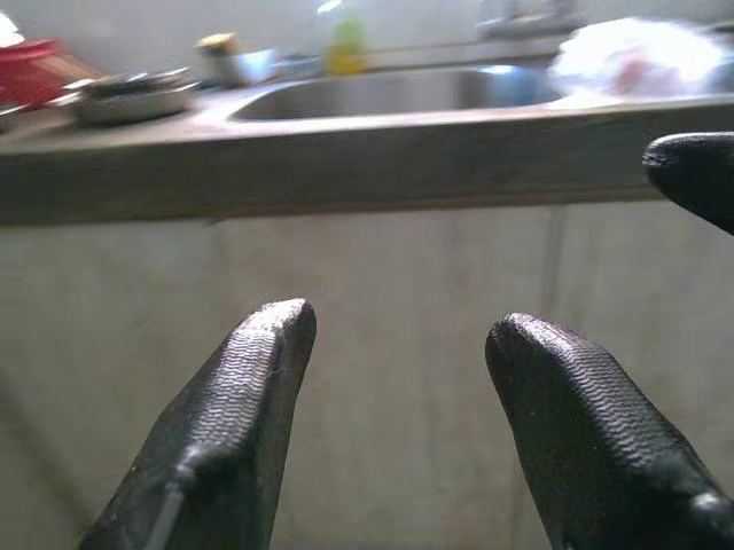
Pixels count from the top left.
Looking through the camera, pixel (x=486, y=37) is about 80.9 cm away.
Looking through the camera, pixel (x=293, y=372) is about 8.3 cm away.
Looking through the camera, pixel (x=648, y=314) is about 52.1 cm away.
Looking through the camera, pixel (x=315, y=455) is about 71.0 cm away.
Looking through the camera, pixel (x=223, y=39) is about 80.4 cm away.
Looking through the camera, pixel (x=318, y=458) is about 71.3 cm away.
